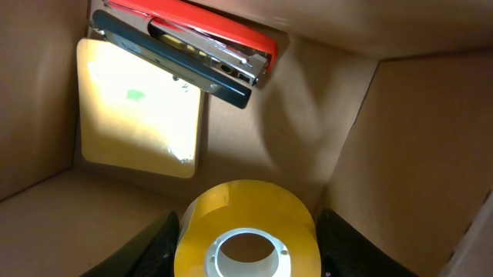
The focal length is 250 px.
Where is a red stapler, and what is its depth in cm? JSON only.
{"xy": [216, 54], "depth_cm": 13.2}
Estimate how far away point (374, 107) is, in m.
0.138
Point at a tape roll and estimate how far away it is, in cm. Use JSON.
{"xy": [243, 207], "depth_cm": 7.6}
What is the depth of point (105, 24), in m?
0.132
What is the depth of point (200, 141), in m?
0.169
